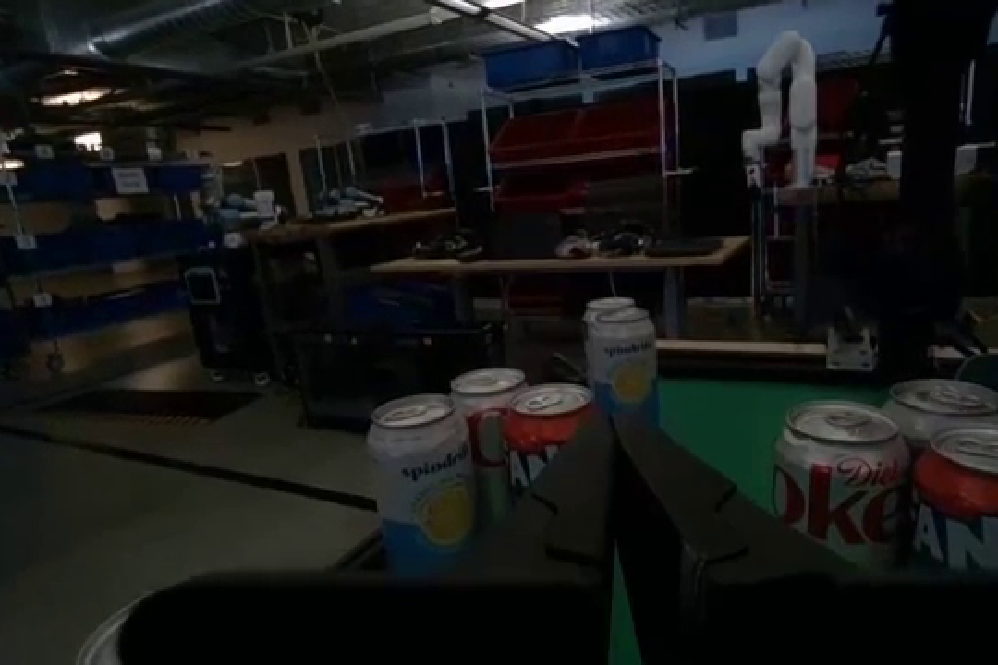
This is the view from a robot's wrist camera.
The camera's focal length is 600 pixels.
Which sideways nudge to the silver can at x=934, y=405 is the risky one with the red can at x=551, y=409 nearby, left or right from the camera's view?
left
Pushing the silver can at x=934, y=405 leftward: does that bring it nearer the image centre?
yes
